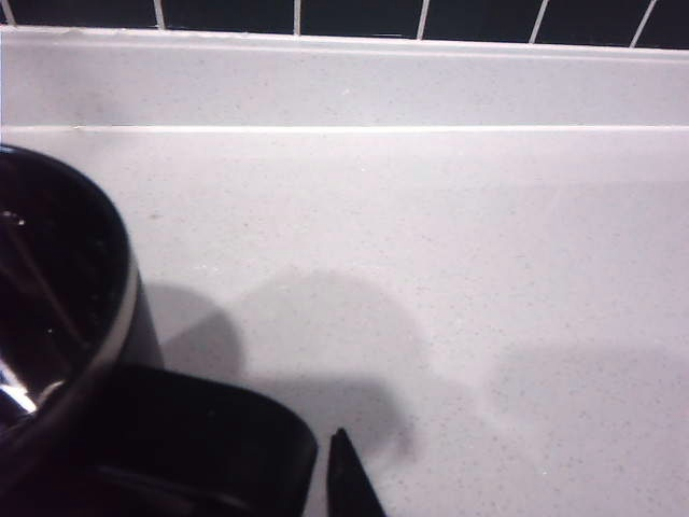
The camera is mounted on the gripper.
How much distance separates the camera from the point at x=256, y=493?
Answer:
7.0 cm
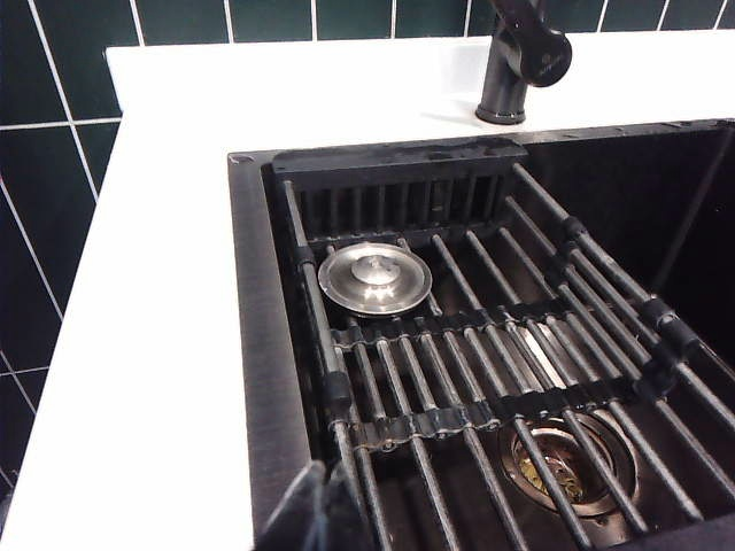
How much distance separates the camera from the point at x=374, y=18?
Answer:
50.4 cm
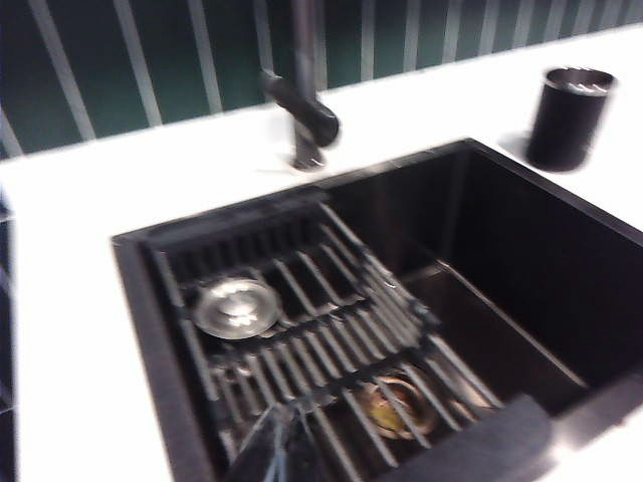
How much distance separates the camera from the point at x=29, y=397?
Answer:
33.8 cm
